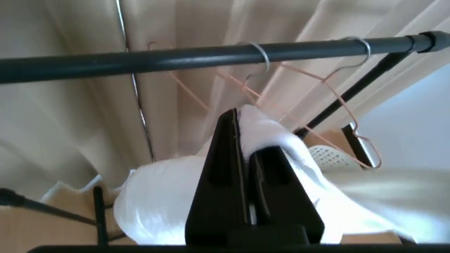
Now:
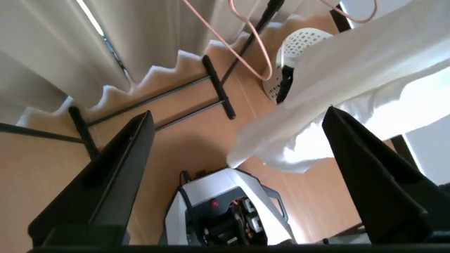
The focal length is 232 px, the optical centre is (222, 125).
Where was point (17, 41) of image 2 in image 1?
[85, 136]
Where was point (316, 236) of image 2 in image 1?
out of view
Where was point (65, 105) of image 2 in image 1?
[92, 184]
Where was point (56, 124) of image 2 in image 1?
[77, 202]
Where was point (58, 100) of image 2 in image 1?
[88, 178]
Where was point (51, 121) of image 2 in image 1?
[74, 198]
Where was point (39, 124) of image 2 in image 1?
[61, 198]
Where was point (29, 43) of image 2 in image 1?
[92, 137]
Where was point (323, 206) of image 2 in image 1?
out of view
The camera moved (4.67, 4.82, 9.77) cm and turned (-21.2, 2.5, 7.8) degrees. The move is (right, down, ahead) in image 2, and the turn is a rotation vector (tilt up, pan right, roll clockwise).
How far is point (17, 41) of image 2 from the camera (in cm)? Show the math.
Match in image 1: (85, 136)
Lens distortion: small
Corrected for the turn = (85, 136) rotated by (21.2, -2.5, -7.8) degrees = (62, 68)
Shift in x = 62 - 17 = 45 px
Pixels from centre = 62 - 222 = -160 px
Depth = (focal length * move right - pixels from centre * move ahead) / shift = (232 * 4.67 - (-160) * 9.77) / 45 = (1083.44 - (-1563.2)) / 45 = 2646.64 / 45 = 58.8 cm
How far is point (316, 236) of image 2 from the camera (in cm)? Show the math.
Match in image 1: out of view, so can't triangulate
Estimated depth: about 133.1 cm
